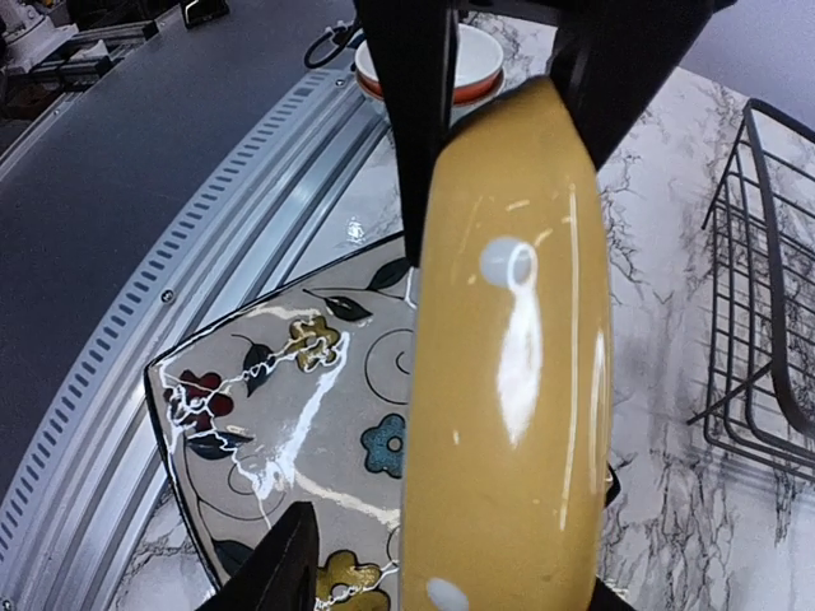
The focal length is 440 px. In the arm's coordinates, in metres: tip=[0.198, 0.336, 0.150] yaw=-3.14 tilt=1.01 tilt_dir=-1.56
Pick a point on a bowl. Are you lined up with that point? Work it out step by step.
Bowl: pixel (479, 60)
Where the gripper would land if lowered straight down: (407, 522)
Gap right in the picture: about 0.063 m
Gap up in the picture: about 0.318 m
Picture right, in the arm's axes = (cos(yaw), sin(yaw)) = (cos(-3.14), sin(-3.14)) = (-1.000, -0.002)
Picture up, in the arm's axes = (-sin(yaw), cos(yaw)) = (0.002, -1.000)
Move = gap right * picture right + gap up * picture up = 0.063 * (-1.000, -0.002) + 0.318 * (0.002, -1.000) = (-0.062, -0.318) m
Goal = tip + move = (0.198, 0.336) + (-0.062, -0.318) = (0.136, 0.018) m
Length of the move = sqrt((-0.062)^2 + (-0.318)^2) = 0.324 m
Lined up (within 0.02 m)? 0.324 >= 0.02, so no
